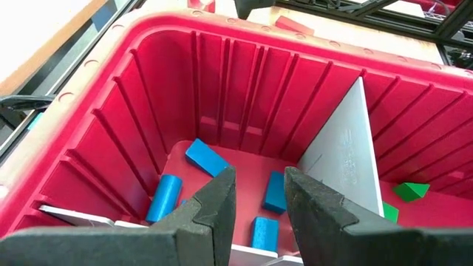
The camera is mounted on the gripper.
> Determine whether the green block near 411,191 is positioned to the right of the gripper in the frame. Yes or no?
yes
> Need the vertical delta between the gripper's pointing axis and the green block near 411,191 in end-effector coordinates. In cm, please. Tell me briefly.
Nudge it 14.5 cm down.
> State the lateral offset of the blue block near 201,154 with respect to the gripper tips. In cm, please. Tell me briefly.
It's 6.5 cm left.
